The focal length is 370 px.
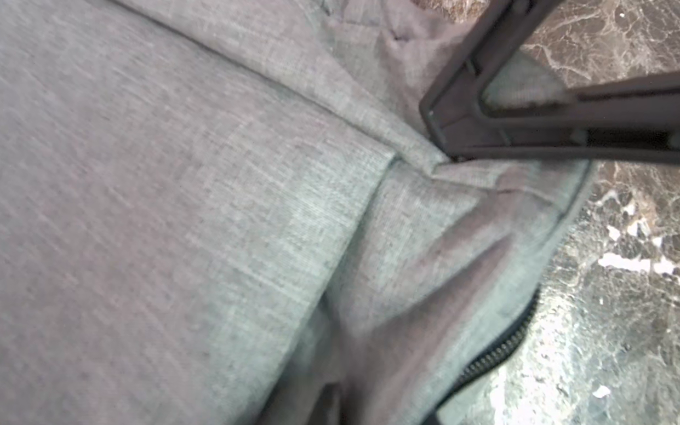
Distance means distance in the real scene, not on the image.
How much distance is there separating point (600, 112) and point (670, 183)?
0.181 metres

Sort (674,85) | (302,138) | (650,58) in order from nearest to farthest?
(674,85) → (302,138) → (650,58)

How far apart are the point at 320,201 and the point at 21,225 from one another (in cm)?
9.3

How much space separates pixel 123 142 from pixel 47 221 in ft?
0.101

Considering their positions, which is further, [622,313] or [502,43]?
[622,313]

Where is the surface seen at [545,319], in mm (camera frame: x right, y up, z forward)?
(106, -51, 182)

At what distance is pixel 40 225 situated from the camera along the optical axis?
0.119 m

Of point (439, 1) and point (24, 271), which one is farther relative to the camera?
point (439, 1)

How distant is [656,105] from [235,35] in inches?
4.18

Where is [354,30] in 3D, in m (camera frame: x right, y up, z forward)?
(0.005, 0.053, 0.112)

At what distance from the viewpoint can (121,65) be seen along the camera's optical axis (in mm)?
123

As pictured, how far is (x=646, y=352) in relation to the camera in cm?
17.6

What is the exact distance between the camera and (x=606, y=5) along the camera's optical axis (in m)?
0.206

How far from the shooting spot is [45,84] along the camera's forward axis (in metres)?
0.128

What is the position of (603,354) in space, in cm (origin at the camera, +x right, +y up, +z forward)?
(13.3, -6.7, 17.7)

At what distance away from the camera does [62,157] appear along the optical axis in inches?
4.78

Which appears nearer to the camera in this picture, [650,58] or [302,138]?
[302,138]

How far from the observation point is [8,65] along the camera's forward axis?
0.436 feet

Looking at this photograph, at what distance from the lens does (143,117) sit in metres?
0.117

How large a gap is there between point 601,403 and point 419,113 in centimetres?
17.4

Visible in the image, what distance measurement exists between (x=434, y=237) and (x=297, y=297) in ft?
0.128

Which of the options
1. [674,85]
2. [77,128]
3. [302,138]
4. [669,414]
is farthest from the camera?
[669,414]

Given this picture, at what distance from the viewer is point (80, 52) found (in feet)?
0.419
